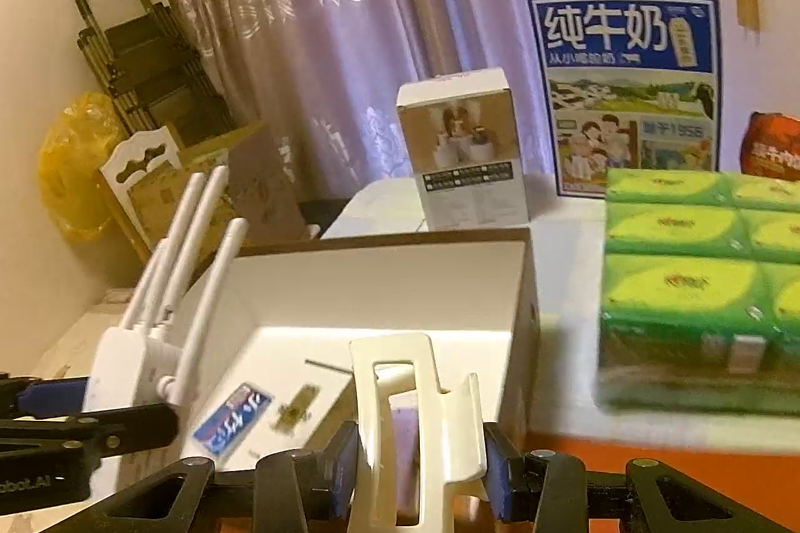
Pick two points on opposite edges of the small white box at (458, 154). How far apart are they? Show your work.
Physical size ≈ 13.0 cm
Endpoints: (411, 162), (518, 144)
Size in the image = √((518 − 411)² + (162 − 144)²) = 109 px
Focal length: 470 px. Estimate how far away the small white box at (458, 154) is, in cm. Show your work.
Distance = focal length × physical size / size in the image = 470 × 13.0 / 109 = 56.1 cm
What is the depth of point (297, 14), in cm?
136.7
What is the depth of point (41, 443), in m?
0.113
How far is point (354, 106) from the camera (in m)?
1.587
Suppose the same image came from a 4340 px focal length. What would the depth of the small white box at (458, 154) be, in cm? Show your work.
Distance = focal length × physical size / size in the image = 4340 × 13.0 / 109 = 517.6 cm
